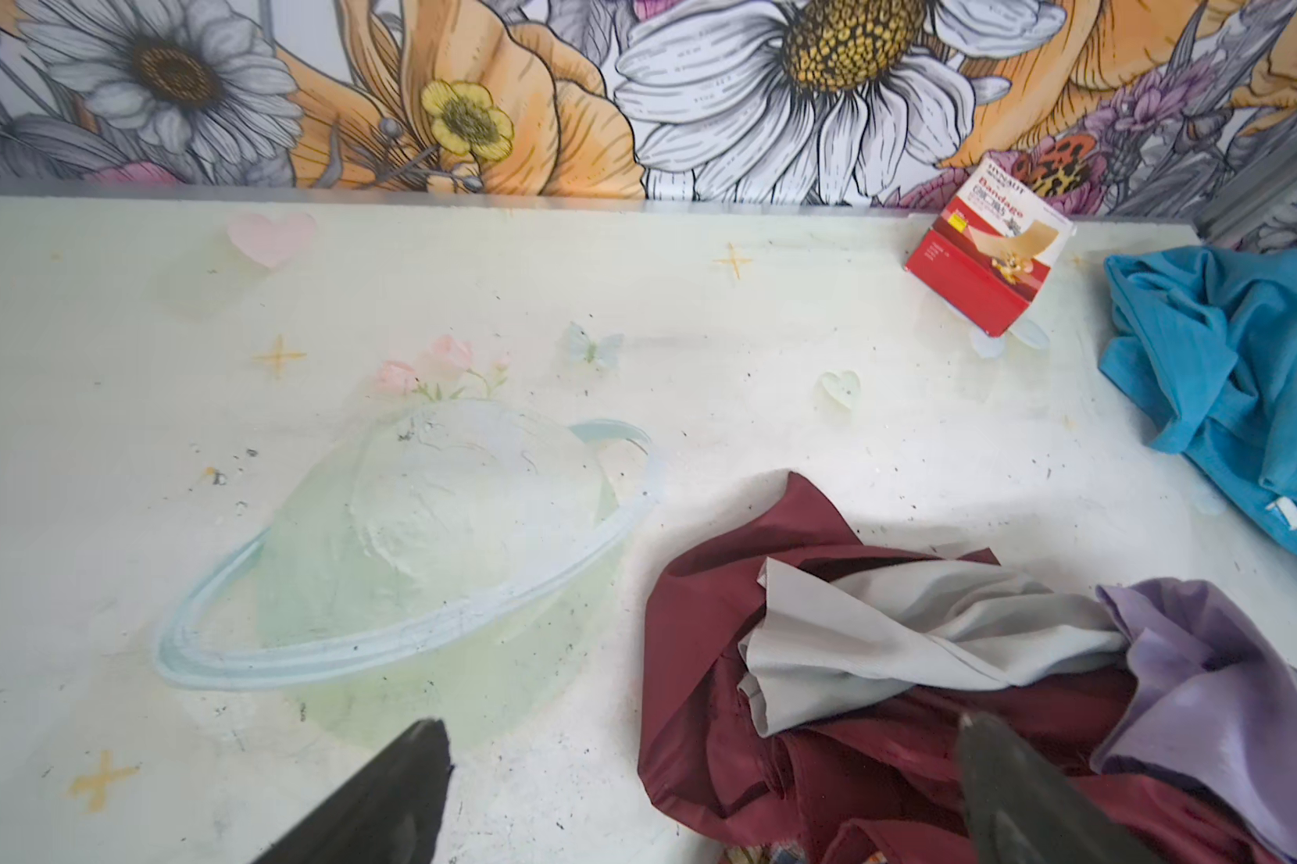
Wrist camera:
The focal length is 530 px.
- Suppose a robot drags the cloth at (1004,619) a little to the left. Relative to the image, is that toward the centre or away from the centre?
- Toward the centre
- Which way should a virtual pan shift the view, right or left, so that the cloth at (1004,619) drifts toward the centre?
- Right
